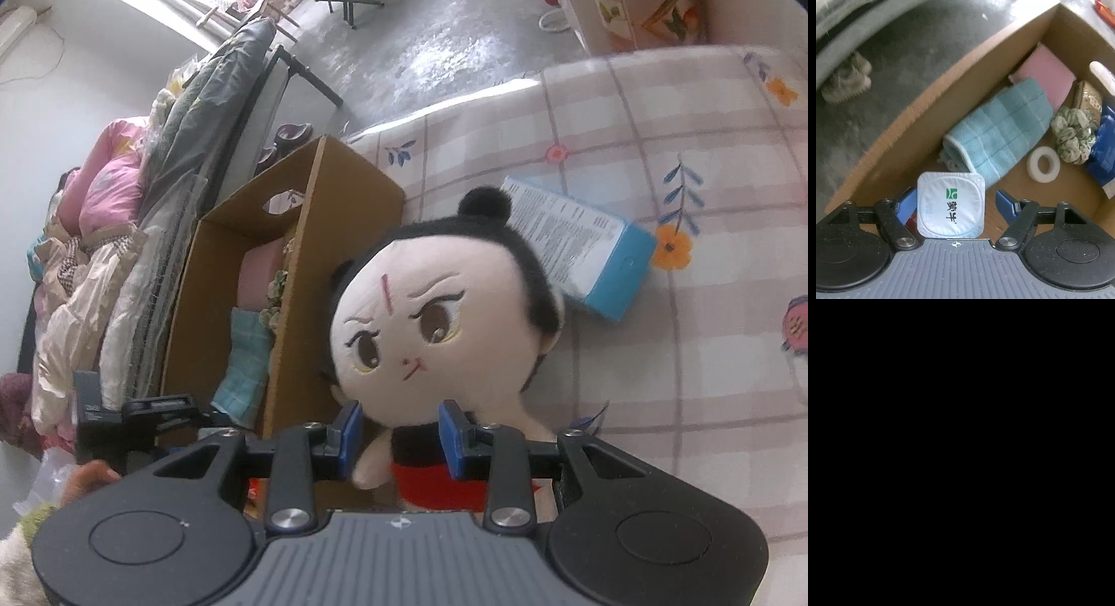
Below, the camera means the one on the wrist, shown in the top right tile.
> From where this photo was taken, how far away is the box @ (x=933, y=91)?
10.7 centimetres
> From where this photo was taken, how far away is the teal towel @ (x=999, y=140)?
19.2 centimetres
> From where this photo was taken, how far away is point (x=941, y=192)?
14.6 centimetres
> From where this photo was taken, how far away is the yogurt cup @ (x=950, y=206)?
14.4 centimetres
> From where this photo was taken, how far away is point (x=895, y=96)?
61.9 centimetres
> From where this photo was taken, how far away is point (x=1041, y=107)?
19.4 centimetres
